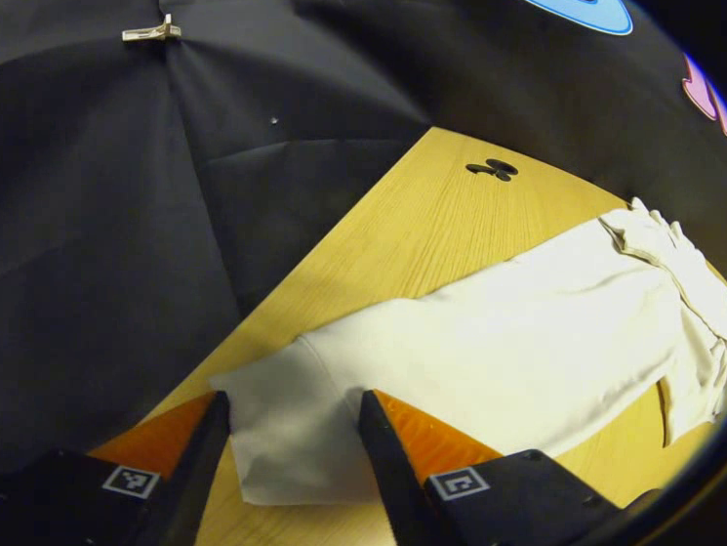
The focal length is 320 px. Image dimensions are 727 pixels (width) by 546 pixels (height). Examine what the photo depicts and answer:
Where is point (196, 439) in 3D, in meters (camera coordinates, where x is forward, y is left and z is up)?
(0.088, 0.057, -0.071)

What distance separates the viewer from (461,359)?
184 mm

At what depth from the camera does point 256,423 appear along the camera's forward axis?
136mm

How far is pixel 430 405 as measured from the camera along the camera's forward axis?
0.525ft

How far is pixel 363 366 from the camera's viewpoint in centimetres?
16.9

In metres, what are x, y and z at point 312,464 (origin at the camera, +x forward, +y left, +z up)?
(0.127, 0.019, -0.108)

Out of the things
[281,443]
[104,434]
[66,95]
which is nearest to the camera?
[281,443]

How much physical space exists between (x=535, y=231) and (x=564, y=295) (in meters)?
0.119

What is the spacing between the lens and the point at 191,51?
1.038ft

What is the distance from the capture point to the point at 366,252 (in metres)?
0.269

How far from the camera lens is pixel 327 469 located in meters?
0.126

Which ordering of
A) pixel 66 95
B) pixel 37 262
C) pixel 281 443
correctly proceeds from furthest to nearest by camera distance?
pixel 37 262 > pixel 66 95 > pixel 281 443

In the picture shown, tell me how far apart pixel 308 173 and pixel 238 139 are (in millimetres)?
153

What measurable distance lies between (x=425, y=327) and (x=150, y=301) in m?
0.465

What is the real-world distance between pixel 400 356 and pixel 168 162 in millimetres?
456

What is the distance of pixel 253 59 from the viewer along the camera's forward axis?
37.7cm

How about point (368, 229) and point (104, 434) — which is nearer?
point (368, 229)

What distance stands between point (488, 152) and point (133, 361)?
766 millimetres

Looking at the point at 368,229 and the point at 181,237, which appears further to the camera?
the point at 181,237

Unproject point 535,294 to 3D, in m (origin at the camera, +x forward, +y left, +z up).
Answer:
(0.236, -0.147, -0.020)

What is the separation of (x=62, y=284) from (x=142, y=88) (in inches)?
14.04

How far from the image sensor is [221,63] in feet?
1.169

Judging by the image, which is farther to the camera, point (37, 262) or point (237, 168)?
point (237, 168)
